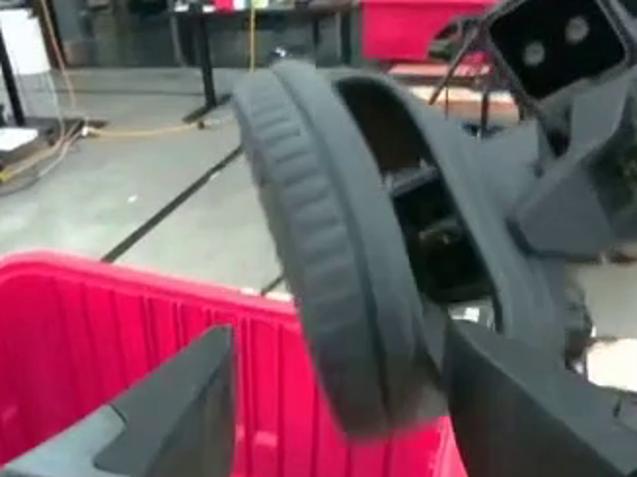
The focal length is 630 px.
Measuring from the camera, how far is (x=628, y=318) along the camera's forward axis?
7.379 ft

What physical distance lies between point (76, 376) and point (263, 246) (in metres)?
2.16

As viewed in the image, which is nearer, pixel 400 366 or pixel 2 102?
pixel 400 366

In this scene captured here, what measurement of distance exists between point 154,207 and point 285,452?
2.76 m

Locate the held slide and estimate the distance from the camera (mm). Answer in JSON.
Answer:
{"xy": [332, 238], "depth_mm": 134}

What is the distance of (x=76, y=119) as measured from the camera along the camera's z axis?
14.239 feet

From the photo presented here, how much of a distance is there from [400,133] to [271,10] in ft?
12.63

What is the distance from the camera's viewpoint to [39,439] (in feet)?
2.08

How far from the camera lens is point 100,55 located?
5.60 m

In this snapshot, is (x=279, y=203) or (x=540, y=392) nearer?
(x=540, y=392)

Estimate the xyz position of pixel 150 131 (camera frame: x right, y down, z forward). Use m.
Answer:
(-1.152, -0.734, 4.285)

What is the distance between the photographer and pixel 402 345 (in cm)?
13.7

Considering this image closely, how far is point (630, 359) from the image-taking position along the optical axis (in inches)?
29.44

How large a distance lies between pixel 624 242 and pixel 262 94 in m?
0.12

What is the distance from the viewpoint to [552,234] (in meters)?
0.18

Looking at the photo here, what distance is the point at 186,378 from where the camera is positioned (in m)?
0.08

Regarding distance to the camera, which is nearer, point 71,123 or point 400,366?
point 400,366

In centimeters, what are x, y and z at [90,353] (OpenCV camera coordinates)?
(-21.8, 11.0, 59.2)
